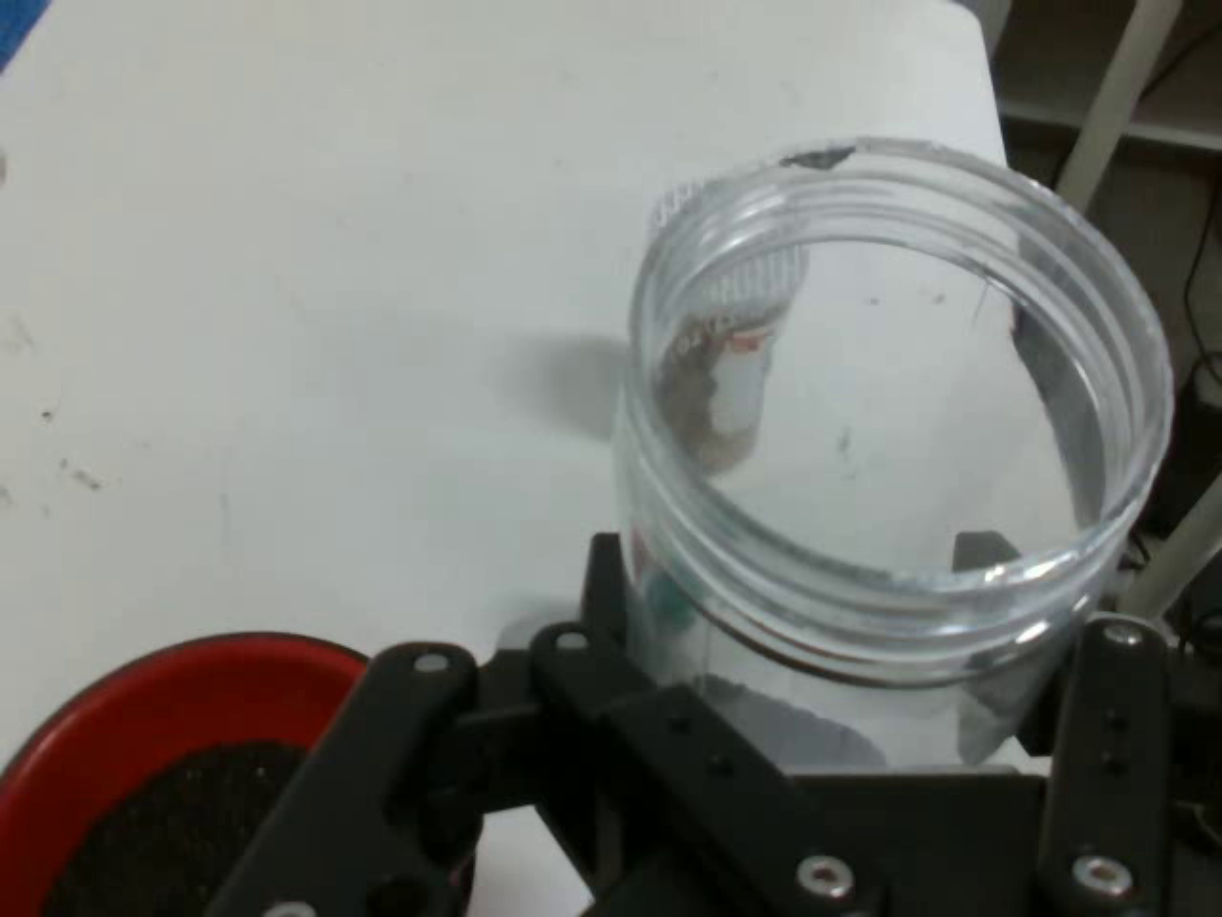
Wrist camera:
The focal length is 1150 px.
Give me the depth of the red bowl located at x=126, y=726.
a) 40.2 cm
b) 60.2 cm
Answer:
a
